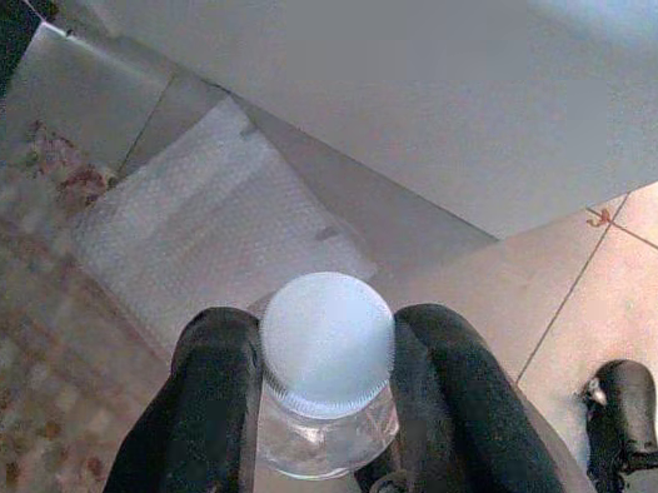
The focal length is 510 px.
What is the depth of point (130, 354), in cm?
66.5
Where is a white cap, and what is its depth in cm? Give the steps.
Location: (327, 324)
Edges: (327, 273), (327, 418)
Size in pixels = 418 - 273 = 145 px
Actual size ≈ 2.8 cm
Depth = focal length * actual size / size in pixels = 510 * 2.8 / 145 = 9.8 cm
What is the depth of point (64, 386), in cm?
67.5
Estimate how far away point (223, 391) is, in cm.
6.9
